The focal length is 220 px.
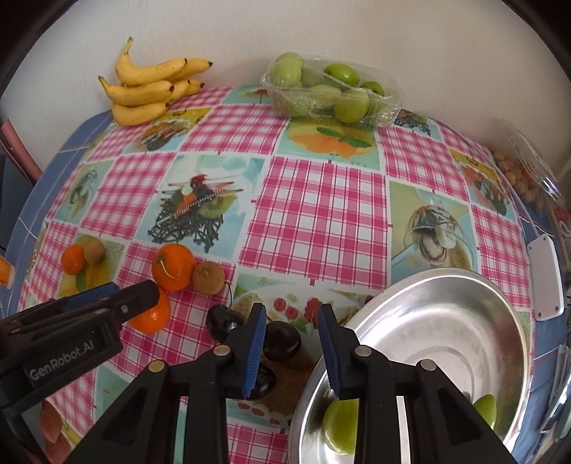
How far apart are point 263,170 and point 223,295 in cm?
13.1

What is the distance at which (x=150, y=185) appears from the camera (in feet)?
0.698

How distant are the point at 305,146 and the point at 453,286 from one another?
206 mm

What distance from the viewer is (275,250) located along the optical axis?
180 millimetres

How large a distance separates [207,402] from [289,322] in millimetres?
108

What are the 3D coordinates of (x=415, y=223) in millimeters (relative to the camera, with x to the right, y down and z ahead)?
(124, -27, 189)

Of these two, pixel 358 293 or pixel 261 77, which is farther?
pixel 261 77

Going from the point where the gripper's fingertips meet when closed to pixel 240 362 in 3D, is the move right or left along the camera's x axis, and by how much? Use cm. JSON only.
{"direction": "left", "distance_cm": 2.0}

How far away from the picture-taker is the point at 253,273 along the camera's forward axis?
0.172m

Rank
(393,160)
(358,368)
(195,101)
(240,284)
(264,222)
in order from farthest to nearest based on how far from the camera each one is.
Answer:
(195,101)
(393,160)
(264,222)
(240,284)
(358,368)

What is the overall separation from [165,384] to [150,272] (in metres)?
0.145

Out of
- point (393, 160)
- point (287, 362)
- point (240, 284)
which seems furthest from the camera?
point (393, 160)

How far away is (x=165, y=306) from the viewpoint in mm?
143

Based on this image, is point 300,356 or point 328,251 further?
point 328,251

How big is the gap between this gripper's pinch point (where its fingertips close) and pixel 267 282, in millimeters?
45

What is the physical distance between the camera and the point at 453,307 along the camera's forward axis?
0.148 meters

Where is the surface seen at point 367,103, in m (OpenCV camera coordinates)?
(0.096, -0.181, 0.212)

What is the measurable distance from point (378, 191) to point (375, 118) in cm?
11.2

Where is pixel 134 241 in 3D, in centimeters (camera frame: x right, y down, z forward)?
(-15.9, -1.0, 18.4)

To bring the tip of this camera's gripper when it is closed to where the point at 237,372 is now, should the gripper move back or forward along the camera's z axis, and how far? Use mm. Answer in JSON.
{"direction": "back", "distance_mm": 59}

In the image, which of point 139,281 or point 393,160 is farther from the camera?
point 393,160

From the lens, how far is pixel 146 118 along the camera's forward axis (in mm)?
267

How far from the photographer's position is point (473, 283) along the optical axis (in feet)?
0.436

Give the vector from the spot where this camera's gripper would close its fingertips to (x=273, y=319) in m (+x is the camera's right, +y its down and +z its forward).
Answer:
(-0.013, 0.014, 0.028)

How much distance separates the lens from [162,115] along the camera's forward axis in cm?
28.7

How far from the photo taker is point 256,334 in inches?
3.59

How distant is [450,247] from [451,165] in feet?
0.472
